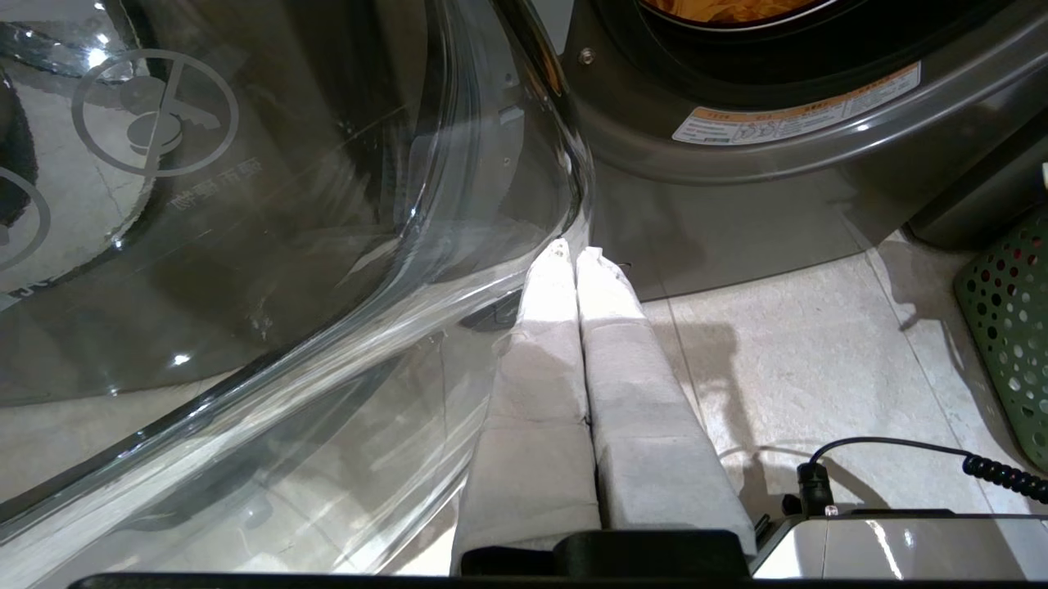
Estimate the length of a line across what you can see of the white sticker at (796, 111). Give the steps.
True span: about 25.4 cm
Edges: (672, 137), (916, 87)
Span in the image = sqrt((916 - 672)^2 + (137 - 87)^2) = 249 px
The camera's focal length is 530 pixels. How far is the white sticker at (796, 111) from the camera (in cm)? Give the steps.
Depth = focal length * true span / span in the image = 530 * 25.4 / 249 = 54.1 cm
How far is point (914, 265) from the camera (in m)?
0.846
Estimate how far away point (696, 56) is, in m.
0.476
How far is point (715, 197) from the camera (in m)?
0.579
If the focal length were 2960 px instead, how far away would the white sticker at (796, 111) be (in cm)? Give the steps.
Depth = focal length * true span / span in the image = 2960 * 25.4 / 249 = 301.9 cm
